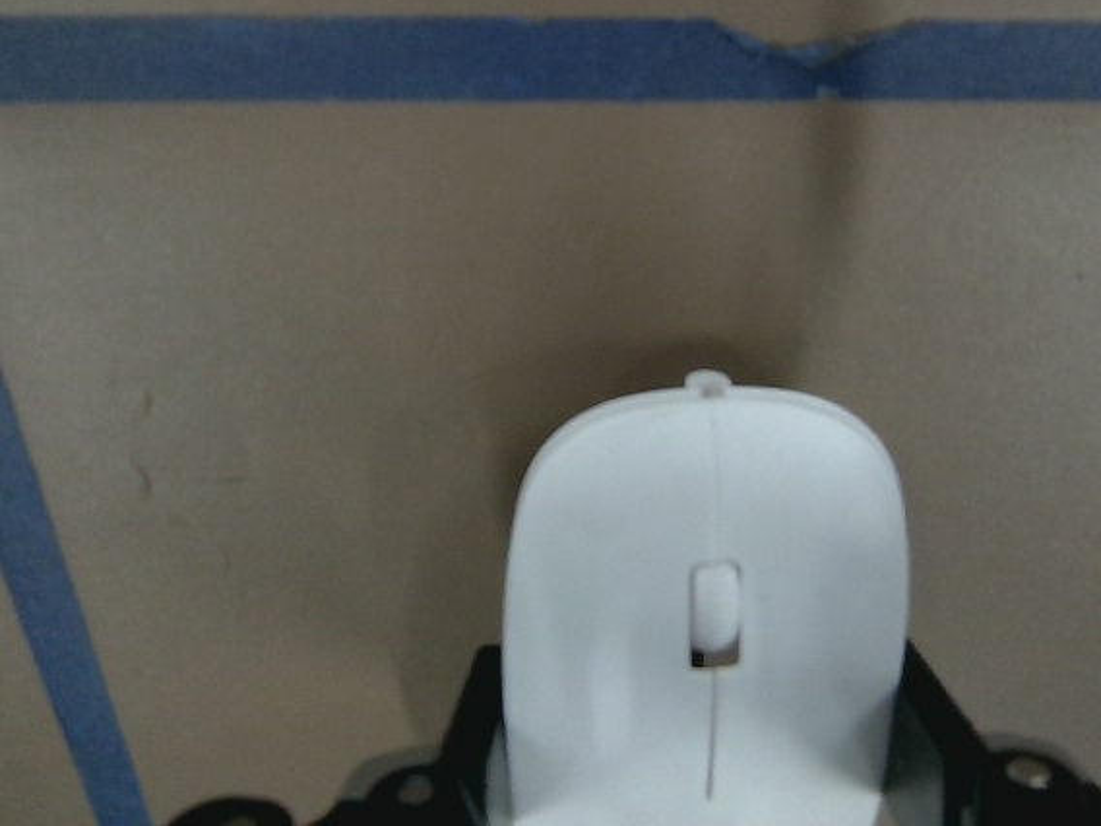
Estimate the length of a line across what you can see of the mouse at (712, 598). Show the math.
Actual size ≈ 5.6 cm
Opposite edges: (504, 598), (906, 598)
Size in the image = 906 - 504 = 402 px
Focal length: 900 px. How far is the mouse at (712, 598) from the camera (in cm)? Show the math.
Depth = focal length * actual size / size in the image = 900 * 5.6 / 402 = 12.5 cm
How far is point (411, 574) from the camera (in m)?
0.145
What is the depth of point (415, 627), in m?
0.150
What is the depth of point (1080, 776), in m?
0.110
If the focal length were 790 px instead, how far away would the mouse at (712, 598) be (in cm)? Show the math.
Depth = focal length * actual size / size in the image = 790 * 5.6 / 402 = 11.0 cm
